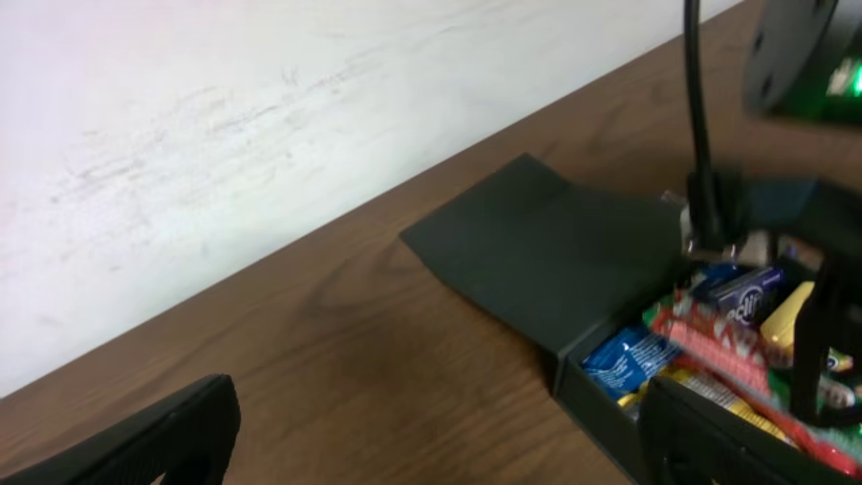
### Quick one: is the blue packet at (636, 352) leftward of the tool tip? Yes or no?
No.

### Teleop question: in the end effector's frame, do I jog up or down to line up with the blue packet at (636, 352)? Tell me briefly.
Move the gripper down.

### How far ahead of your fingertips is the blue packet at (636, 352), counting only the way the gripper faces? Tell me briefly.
19.7 cm more.

